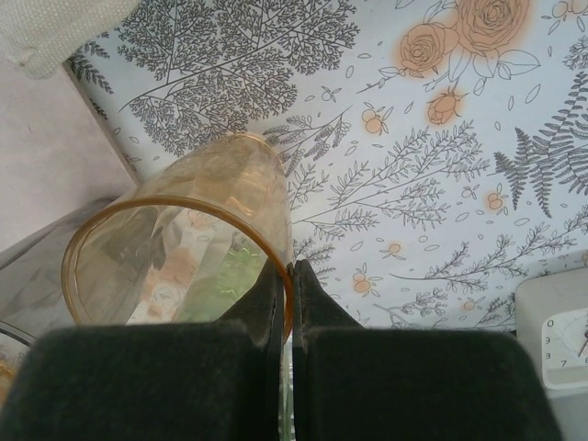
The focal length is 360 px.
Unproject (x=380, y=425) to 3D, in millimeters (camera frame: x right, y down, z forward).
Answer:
(7, 17, 30)

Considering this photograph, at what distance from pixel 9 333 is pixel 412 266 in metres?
0.253

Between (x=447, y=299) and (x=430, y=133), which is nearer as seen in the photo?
(x=430, y=133)

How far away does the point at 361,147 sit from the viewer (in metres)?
0.245

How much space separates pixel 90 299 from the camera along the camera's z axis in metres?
0.141

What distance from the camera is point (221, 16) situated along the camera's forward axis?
0.211 m

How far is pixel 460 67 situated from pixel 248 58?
131 millimetres

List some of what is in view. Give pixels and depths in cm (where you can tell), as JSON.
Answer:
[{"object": "smoky grey glass", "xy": [28, 276]}, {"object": "pale box", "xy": [554, 331], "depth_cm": 27.8}, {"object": "cream pillow", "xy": [55, 28], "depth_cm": 15.9}, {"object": "pale tray", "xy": [47, 157], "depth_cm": 24.9}, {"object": "amber glass", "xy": [179, 230]}, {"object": "floral cloth", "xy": [442, 185], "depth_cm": 25.6}]

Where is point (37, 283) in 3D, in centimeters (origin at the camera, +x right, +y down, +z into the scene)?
(-11.5, 2.9, 15.9)

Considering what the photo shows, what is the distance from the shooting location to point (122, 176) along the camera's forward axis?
0.256m

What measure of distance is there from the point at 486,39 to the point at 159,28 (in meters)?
0.195

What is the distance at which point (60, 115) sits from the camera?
236mm

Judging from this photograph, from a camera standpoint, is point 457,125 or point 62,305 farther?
point 457,125

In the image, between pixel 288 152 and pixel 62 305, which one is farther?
pixel 288 152

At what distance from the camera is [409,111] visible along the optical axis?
233 millimetres

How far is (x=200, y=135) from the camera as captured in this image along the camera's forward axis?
0.800 ft

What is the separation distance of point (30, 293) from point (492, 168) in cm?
27.6

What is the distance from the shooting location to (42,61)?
175mm
